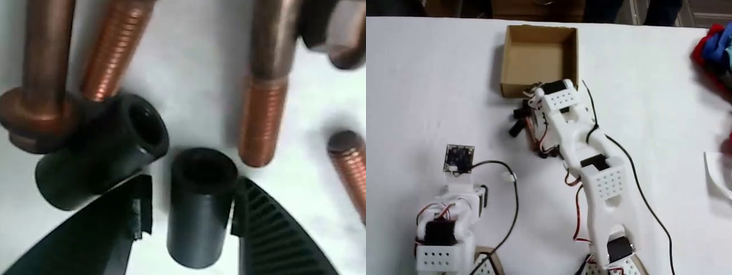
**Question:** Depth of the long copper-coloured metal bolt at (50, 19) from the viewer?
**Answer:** 79 millimeters.

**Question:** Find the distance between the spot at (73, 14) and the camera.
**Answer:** 83 millimeters.

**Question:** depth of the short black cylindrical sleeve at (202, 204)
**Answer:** 110 millimeters.

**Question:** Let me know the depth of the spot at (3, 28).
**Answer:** 90 millimeters.

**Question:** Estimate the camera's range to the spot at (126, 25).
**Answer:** 81 millimeters.

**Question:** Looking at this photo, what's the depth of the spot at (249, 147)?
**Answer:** 100 millimeters.

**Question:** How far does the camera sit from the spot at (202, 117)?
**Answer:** 105 millimeters.

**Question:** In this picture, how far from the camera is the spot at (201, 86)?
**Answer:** 99 millimeters.

